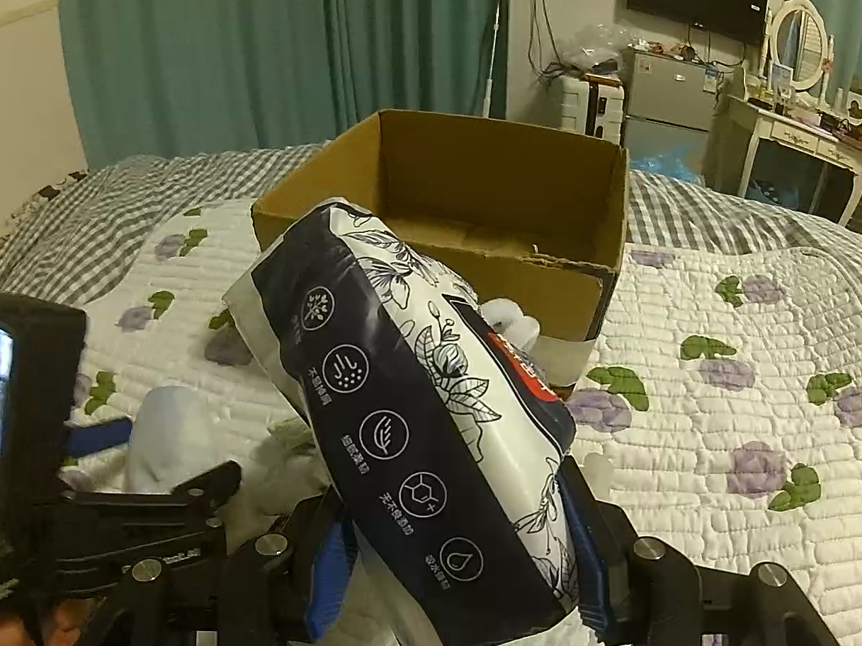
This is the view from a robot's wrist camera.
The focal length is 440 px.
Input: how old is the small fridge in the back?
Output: can't tell from a photo
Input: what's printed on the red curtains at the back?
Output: curtains are teal and look plain
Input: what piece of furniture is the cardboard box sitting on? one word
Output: bed
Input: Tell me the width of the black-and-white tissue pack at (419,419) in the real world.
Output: 5.5cm
